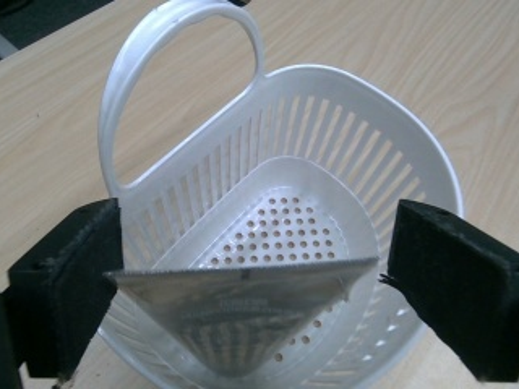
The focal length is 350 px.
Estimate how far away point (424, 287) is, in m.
0.09
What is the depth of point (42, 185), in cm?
26.1
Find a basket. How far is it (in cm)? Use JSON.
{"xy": [274, 192], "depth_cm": 25.4}
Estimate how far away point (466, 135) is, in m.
0.29
